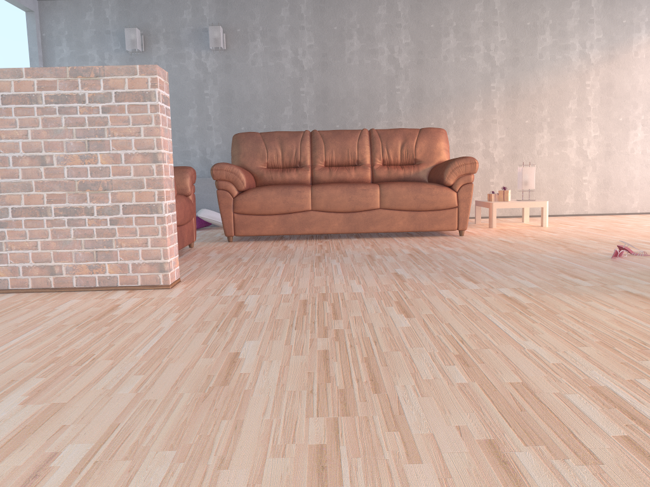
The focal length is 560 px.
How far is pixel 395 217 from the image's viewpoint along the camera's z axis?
182 inches

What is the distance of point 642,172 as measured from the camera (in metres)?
6.34

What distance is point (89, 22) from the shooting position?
19.9 ft

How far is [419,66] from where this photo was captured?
617cm

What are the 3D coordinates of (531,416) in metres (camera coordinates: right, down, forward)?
(0.44, 0.37, 1.21)

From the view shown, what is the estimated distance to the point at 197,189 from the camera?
20.1ft

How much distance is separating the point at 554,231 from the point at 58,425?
444cm

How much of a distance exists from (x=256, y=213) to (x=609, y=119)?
4.24 metres

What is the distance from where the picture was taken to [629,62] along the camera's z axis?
6195 millimetres

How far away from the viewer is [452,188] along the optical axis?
4611 millimetres

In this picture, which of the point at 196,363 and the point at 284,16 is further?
the point at 284,16

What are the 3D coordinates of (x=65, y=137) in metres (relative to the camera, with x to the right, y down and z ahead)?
(-1.22, -0.50, 2.64)

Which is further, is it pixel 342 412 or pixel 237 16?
pixel 237 16

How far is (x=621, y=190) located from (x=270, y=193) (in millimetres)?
4206

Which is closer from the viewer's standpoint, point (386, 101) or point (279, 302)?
point (279, 302)

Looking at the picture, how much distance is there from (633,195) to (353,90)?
133 inches

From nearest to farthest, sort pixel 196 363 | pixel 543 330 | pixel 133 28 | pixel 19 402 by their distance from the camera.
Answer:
pixel 19 402 → pixel 196 363 → pixel 543 330 → pixel 133 28

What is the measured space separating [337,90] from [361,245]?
2619 millimetres

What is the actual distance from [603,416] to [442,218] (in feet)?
11.4

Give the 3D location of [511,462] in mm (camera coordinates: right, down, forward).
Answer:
(338, 398, 1022)

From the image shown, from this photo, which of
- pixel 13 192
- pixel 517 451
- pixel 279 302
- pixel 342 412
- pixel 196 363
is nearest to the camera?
pixel 517 451

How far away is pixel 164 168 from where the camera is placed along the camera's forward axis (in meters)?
2.69

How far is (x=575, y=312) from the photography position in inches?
81.7
